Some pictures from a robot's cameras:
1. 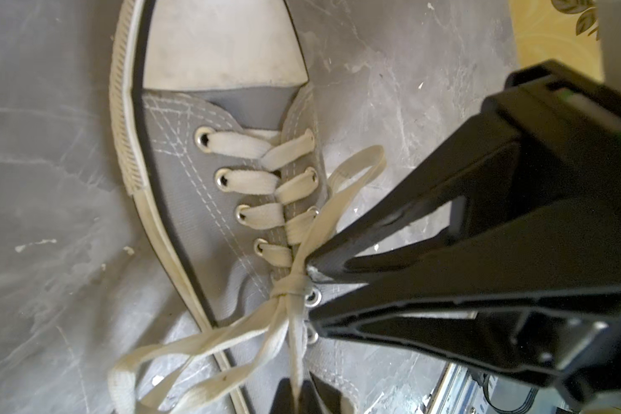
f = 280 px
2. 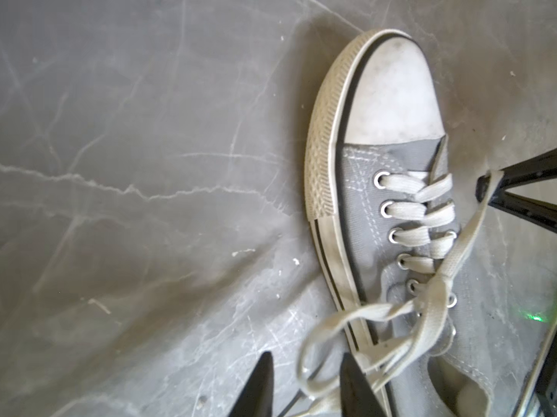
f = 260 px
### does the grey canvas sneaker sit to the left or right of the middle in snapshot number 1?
left

